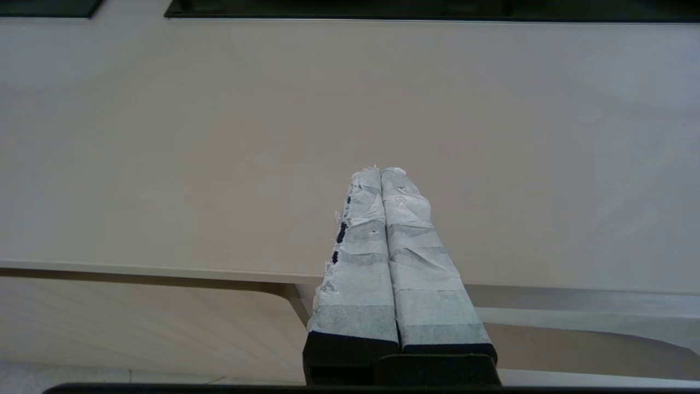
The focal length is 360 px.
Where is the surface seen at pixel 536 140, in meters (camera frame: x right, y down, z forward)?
(0.147, -0.048, 0.280)

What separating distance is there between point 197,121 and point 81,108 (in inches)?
4.37

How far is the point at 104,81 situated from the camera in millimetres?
334

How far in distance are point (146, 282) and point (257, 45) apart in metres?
0.252

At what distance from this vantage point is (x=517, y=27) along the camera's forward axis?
14.25 inches

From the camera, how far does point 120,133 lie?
0.295 metres

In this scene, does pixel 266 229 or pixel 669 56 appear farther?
pixel 669 56

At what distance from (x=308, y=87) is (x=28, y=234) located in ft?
0.767

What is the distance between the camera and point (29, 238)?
235mm

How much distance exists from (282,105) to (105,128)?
15.1cm

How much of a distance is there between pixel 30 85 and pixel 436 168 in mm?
381

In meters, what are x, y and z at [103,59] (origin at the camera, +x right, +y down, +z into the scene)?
(-0.249, -0.143, 0.353)

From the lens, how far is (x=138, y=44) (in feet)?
1.198

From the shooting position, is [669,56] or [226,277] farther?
[669,56]

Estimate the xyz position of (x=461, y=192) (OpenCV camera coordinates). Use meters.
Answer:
(0.080, -0.007, 0.255)

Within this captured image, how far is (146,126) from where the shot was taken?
0.300 m

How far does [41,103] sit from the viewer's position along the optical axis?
31.9 cm

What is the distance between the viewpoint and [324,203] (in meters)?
0.252

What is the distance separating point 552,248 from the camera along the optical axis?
230 millimetres

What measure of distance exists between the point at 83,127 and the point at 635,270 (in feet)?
1.400
